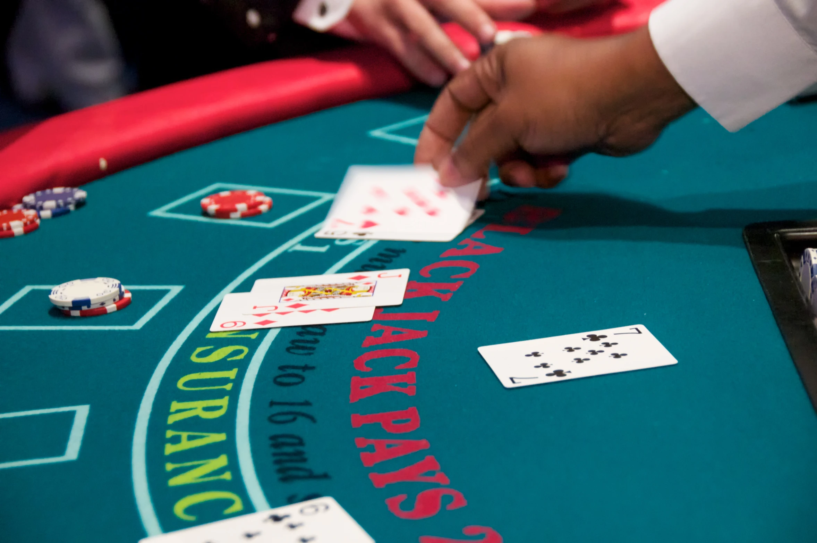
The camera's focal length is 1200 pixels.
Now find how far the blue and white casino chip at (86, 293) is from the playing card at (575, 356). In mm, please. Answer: It comes to 244 mm.
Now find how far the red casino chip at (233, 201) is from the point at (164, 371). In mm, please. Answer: It comes to 196 mm.
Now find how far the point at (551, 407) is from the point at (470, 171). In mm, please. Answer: It comes to 249 mm.
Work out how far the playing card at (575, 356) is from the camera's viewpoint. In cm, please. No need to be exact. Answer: The playing card at (575, 356) sits about 53 cm away.
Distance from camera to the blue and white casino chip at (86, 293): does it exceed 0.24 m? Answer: Yes.
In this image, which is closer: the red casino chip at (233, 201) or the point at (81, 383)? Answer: The point at (81, 383) sits closer.
